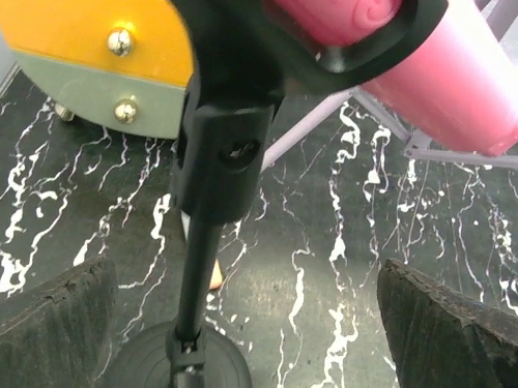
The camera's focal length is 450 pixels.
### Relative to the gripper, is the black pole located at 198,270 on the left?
yes

